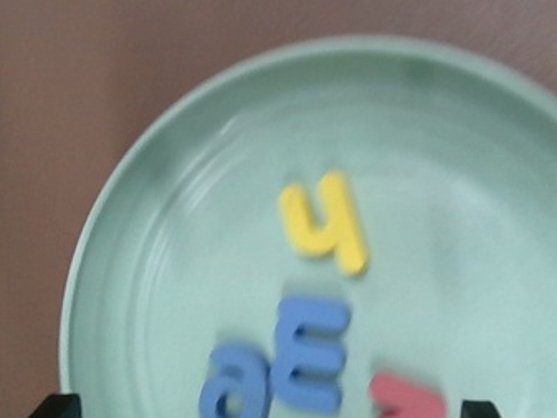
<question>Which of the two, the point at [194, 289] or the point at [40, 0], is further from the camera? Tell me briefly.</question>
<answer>the point at [40, 0]</answer>
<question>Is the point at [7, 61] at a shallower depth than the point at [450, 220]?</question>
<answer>no</answer>
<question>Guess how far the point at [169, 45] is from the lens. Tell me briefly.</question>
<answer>Estimated at 0.249 meters.</answer>
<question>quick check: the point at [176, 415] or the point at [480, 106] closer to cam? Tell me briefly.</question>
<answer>Closer: the point at [480, 106]</answer>
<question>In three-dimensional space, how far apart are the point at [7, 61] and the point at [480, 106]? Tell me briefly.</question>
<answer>Just about 0.197 meters.</answer>
